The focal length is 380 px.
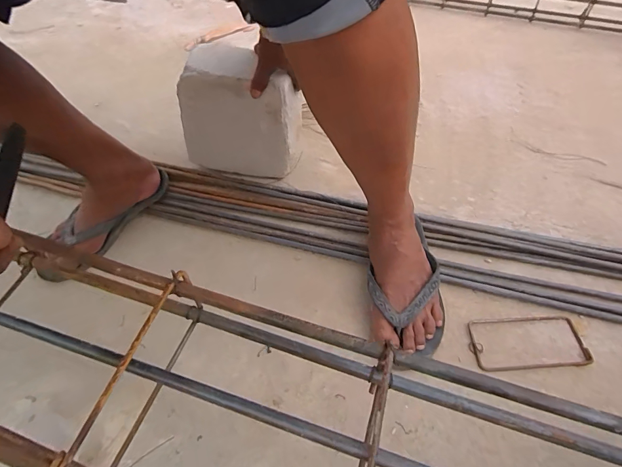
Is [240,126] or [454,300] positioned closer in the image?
[454,300]

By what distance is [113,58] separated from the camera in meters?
1.10

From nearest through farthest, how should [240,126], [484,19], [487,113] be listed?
[240,126], [487,113], [484,19]

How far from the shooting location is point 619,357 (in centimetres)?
51.9

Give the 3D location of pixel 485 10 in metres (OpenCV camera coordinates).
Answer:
(0.597, -0.766, 1.296)

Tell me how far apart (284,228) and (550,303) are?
17.15 inches

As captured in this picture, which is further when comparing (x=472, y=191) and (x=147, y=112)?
(x=147, y=112)

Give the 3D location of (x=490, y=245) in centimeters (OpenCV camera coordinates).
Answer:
(30.3, 2.0, 63.8)

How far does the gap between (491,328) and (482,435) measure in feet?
0.48

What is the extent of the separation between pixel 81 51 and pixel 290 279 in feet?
3.40

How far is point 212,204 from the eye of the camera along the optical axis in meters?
0.70

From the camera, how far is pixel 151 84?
39.91 inches

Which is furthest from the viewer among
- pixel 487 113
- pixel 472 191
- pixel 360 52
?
pixel 487 113

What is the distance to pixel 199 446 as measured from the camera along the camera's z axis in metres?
0.46

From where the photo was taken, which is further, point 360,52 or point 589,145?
point 589,145

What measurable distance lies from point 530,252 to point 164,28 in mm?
1272

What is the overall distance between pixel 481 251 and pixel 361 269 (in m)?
0.21

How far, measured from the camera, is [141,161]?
2.169 ft

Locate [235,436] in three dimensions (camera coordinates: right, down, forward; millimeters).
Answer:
(-94, 251, 464)

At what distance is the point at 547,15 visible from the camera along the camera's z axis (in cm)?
125.4

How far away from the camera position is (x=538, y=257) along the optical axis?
61.8 centimetres

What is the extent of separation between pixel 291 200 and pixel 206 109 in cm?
21.7

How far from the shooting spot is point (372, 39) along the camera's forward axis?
28.1 cm
